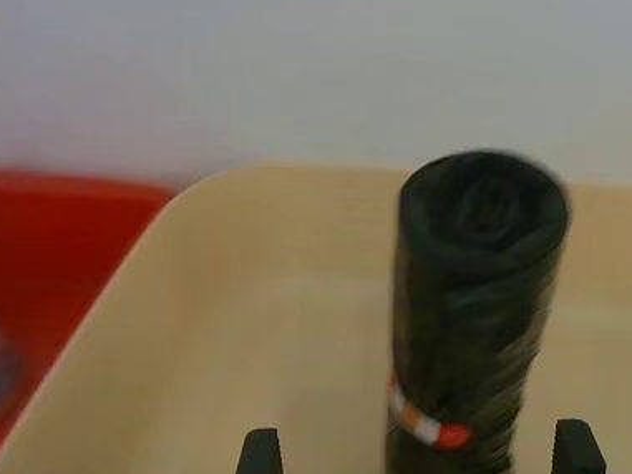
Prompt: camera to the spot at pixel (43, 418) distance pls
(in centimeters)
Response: 22.8cm

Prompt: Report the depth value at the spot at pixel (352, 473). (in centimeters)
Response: 28.0cm

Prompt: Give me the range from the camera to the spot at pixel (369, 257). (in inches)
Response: 13.6in

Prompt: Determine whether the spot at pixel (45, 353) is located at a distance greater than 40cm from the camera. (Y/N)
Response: N

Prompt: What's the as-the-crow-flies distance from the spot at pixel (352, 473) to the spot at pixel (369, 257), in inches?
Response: 4.5in

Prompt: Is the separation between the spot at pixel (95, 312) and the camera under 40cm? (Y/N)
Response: Y

